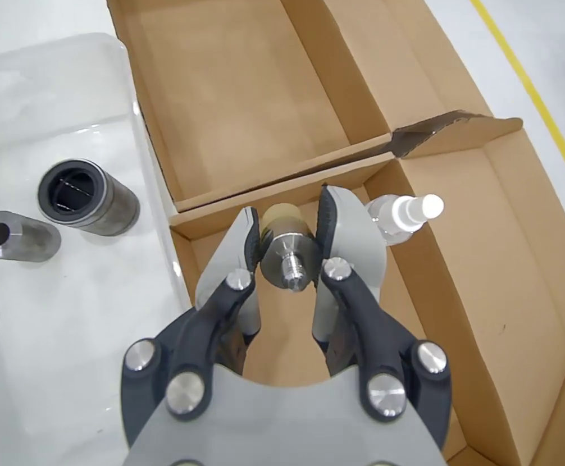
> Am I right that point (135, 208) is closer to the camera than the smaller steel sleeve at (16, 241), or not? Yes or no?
No
